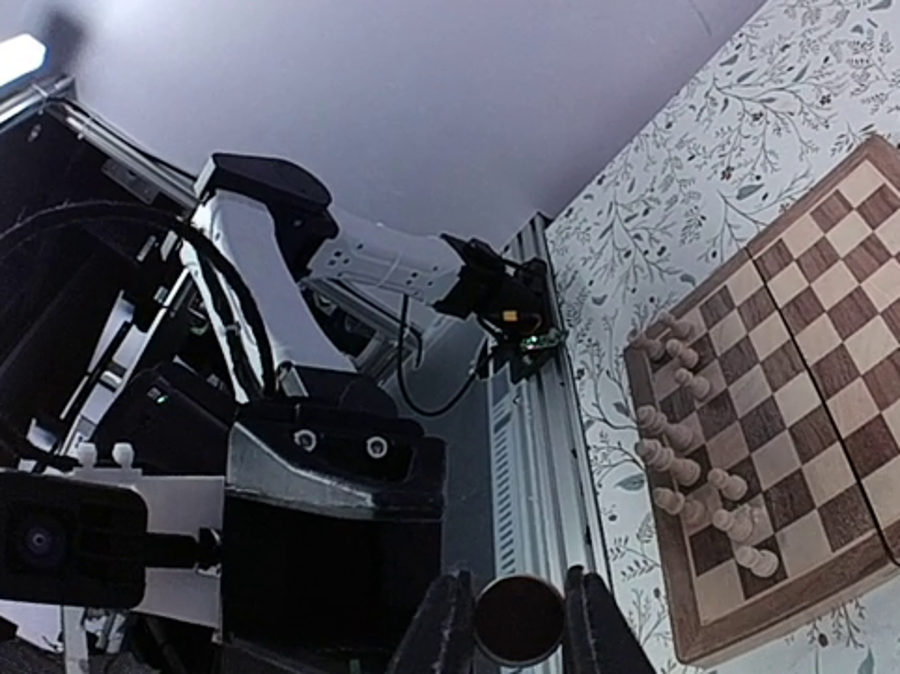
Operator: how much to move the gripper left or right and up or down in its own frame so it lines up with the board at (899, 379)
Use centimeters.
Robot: Shift 22.3 centimeters right and 10.1 centimeters down.
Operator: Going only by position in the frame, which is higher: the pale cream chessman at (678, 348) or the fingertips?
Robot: In the frame, the pale cream chessman at (678, 348) appears higher than the fingertips.
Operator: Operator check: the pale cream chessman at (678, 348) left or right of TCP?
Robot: The pale cream chessman at (678, 348)? right.
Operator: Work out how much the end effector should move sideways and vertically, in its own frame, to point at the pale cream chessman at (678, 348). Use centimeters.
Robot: You'd move 13.2 centimeters right and 16.8 centimeters down.
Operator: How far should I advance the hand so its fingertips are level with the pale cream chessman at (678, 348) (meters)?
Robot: 0.348 meters from the fingertips.
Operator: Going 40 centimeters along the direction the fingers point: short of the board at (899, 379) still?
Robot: Nope.
